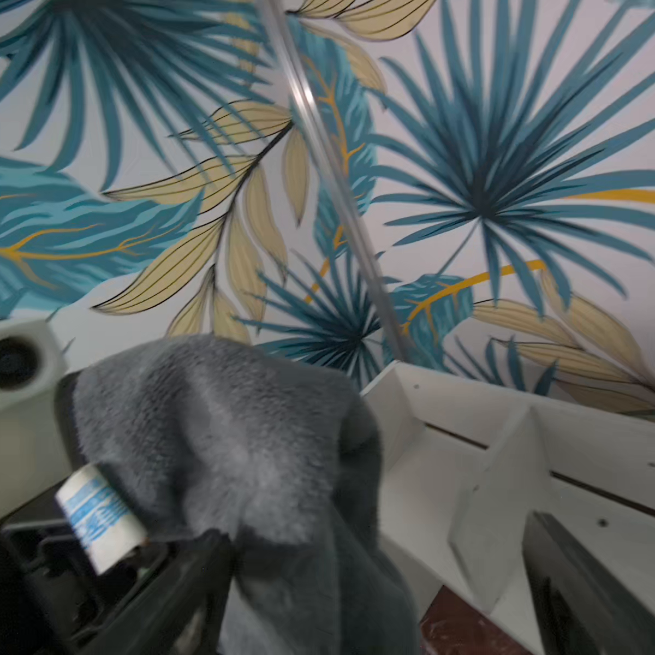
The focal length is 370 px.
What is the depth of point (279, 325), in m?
0.721
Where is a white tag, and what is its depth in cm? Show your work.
Pixel: (107, 526)
Edges: (67, 479), (125, 556)
Span in pixels = sqrt((125 - 67)**2 + (556 - 479)**2) = 96 px
Physical span ~ 2.7 cm
Depth = focal length * physical span / span in pixels = 370 * 2.7 / 96 = 10.4 cm
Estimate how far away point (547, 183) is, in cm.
50.1
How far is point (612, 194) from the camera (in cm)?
45.5
